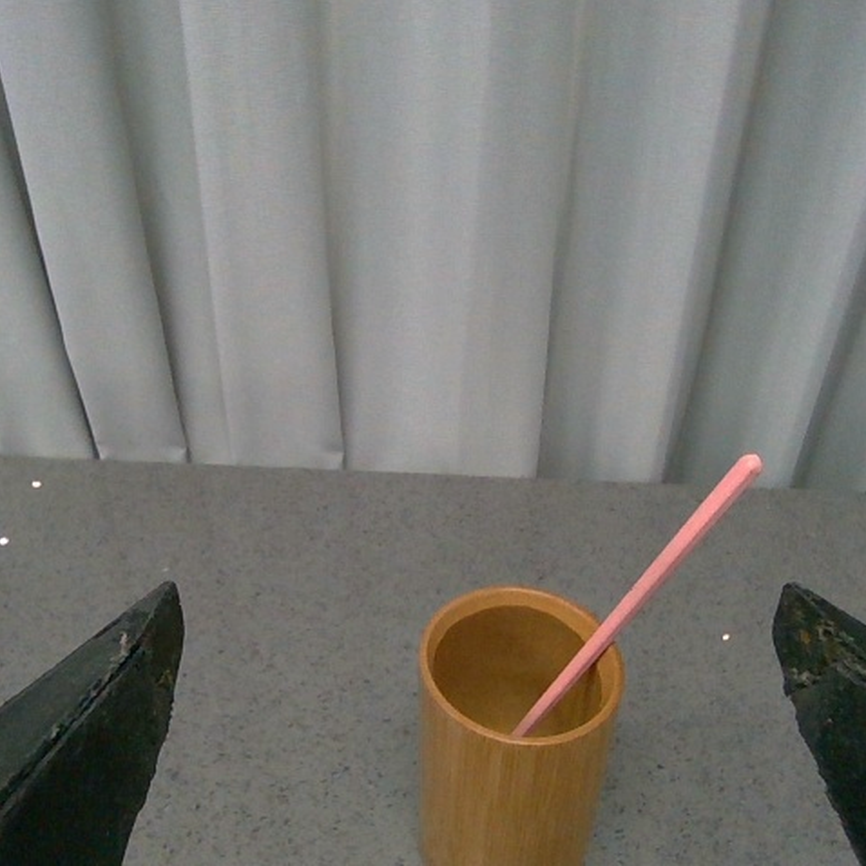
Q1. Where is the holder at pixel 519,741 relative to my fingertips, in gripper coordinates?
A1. 3.3 cm to the right; 15.7 cm down; 9.7 cm forward.

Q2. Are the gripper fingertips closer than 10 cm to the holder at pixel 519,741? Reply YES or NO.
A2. NO.

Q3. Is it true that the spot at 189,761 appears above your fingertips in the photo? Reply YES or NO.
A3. NO.

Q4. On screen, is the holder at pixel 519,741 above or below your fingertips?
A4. Below.

